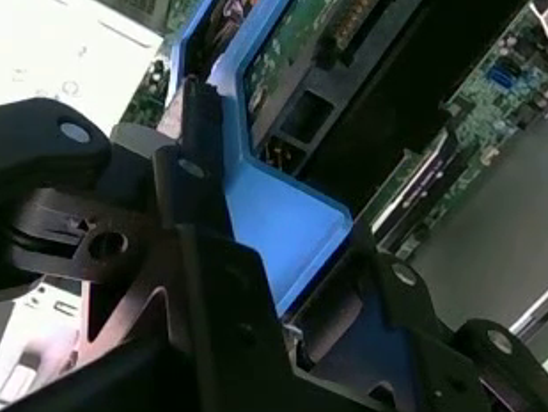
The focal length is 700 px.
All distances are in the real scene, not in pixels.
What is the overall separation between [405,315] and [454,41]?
0.05 m

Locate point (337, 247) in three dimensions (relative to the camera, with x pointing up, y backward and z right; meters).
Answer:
(-0.008, -0.136, 0.012)

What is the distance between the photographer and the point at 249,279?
90 mm

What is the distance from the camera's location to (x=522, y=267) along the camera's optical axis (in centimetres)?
42.1

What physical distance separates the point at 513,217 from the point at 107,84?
0.28m

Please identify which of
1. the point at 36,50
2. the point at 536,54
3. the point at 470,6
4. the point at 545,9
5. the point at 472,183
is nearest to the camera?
the point at 470,6

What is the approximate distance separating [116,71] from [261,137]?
179 mm

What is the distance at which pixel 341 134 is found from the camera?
0.14 metres

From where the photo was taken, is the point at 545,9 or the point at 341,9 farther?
the point at 545,9

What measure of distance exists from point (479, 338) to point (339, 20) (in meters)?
0.06

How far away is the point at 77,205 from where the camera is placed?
100 mm

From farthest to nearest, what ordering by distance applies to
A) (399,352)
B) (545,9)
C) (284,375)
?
(545,9), (399,352), (284,375)

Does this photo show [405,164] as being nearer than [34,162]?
No

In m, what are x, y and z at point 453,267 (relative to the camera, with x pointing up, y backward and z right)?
(-0.042, -0.491, 0.121)

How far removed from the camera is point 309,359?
13.0cm

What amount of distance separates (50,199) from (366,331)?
0.182 feet

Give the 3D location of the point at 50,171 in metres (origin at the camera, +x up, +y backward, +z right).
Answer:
(0.005, -0.096, -0.031)

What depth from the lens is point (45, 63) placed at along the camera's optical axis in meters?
0.30

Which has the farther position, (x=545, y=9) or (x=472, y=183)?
(x=472, y=183)

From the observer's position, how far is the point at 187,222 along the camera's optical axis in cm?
9.9

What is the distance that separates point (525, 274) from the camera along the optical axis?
1.357 ft

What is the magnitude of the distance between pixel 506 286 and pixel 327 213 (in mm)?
321

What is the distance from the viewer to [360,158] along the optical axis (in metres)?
0.14
